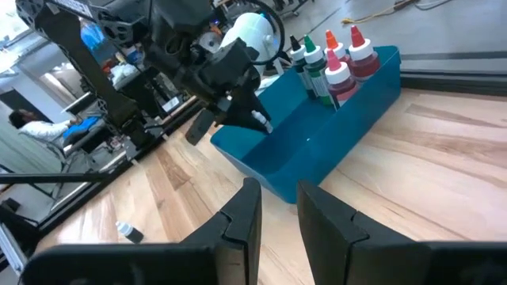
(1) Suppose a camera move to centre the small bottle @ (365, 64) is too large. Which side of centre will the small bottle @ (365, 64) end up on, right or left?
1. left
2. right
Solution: 1
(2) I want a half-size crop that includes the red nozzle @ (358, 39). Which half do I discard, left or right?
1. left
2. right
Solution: 1
